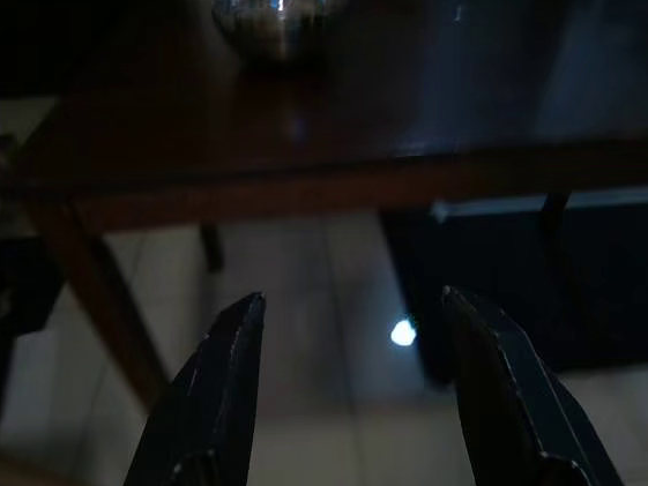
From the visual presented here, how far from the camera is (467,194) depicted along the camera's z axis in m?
0.40

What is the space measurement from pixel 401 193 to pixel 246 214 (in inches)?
5.17

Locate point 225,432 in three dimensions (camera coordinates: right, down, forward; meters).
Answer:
(-0.015, 0.029, 0.071)

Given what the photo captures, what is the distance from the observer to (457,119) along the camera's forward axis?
409 mm

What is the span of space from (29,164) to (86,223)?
0.07 metres

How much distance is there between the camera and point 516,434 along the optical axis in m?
0.07

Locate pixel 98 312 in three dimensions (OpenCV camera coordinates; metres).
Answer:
(-0.230, 0.071, 0.478)

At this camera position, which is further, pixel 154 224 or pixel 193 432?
pixel 154 224

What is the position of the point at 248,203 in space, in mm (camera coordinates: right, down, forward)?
(-62, -33, 391)

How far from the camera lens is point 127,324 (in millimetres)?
506

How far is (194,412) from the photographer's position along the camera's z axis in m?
0.07

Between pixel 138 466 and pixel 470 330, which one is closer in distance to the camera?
pixel 138 466

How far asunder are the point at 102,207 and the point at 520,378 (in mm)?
384

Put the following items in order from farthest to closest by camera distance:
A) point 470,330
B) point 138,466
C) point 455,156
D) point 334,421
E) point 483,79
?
point 334,421, point 483,79, point 455,156, point 470,330, point 138,466

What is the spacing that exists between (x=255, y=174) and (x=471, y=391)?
305mm

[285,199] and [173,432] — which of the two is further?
[285,199]

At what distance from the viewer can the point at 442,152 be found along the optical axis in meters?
0.38

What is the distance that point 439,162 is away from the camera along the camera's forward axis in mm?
379

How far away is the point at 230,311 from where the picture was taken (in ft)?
0.33

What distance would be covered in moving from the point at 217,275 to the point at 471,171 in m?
0.88

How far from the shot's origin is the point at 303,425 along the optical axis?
86.8 centimetres

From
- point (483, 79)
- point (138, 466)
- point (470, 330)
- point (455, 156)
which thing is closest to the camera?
point (138, 466)

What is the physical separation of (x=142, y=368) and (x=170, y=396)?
1.714ft
